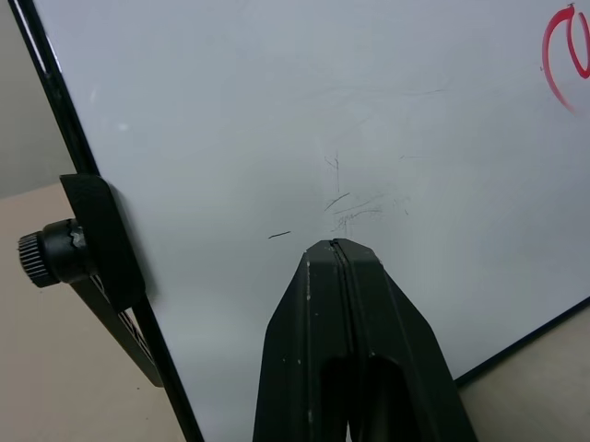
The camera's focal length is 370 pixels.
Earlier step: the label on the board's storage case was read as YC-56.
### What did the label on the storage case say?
The label on the storage case said YC-56.

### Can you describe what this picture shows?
A black gripper points at a tilted white board with a dark edge, which has some thin dark marks and a red scribble on it, and a black clamp-like part with a knob is at its left edge.

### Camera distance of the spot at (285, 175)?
approx. 10.7 centimetres

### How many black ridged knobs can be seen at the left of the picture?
Just one.

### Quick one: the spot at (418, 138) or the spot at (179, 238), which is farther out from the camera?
the spot at (418, 138)

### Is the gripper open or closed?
The gripper looks closed, with its two black fingers together.

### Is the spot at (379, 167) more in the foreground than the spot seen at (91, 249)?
no

